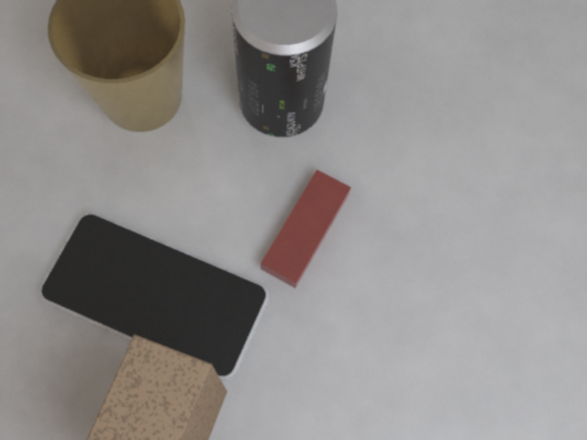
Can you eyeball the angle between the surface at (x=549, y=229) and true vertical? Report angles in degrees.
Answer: 90 deg
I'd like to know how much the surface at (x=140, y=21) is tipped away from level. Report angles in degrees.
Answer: 82 deg
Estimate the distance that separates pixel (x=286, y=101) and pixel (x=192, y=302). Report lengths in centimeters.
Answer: 15.3 centimetres
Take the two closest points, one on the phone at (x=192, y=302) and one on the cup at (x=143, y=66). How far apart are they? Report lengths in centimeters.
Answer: 7.0 centimetres
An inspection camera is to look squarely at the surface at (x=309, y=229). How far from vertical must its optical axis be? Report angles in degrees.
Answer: 0 deg
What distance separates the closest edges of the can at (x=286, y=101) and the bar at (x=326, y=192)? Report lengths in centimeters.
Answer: 3.6 centimetres
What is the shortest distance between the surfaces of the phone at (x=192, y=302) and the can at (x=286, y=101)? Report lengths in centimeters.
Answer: 10.8 centimetres
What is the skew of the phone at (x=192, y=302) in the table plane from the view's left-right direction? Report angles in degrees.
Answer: 23 deg
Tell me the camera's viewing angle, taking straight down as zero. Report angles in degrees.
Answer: 19 deg
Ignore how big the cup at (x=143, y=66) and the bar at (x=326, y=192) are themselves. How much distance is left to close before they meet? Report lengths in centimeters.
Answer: 11.6 centimetres
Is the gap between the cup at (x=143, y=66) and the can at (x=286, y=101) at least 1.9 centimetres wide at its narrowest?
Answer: Yes
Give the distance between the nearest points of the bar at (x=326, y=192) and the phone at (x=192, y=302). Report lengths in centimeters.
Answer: 1.0 centimetres
